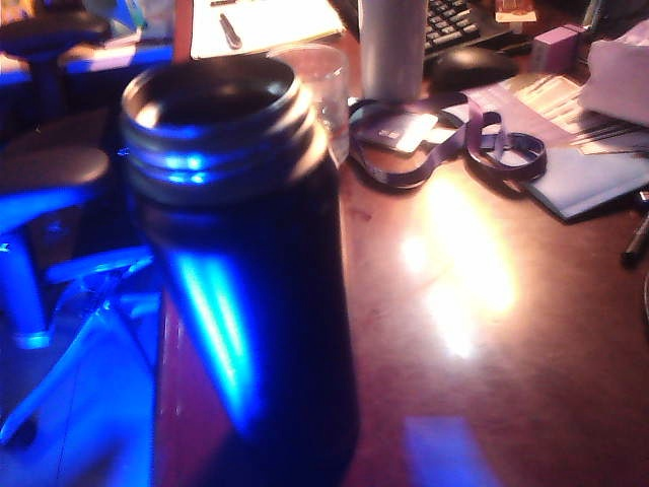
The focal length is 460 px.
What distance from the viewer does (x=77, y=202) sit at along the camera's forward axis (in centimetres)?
56.8

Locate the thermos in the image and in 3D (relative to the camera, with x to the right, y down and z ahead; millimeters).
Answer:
(244, 263), at (-24, 6, 128)

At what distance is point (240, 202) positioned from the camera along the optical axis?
0.118m

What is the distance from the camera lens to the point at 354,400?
22.9 cm

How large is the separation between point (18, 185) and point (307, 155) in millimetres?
556

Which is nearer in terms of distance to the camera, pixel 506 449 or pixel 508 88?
pixel 506 449

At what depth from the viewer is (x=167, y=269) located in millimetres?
134

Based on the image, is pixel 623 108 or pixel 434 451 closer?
pixel 434 451

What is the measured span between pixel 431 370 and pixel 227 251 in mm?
190

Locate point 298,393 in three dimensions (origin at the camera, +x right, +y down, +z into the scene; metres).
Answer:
(-0.012, 0.059, 0.180)

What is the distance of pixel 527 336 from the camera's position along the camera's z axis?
0.289 metres

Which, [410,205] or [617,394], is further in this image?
[410,205]

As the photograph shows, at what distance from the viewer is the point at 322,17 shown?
0.700 m

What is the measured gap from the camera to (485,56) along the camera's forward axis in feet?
1.703

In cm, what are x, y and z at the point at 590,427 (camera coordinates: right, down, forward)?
(13.8, 9.8, 24.6)

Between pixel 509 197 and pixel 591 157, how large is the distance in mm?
85

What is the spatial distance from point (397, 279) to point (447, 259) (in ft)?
0.140

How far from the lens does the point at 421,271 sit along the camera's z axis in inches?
13.10
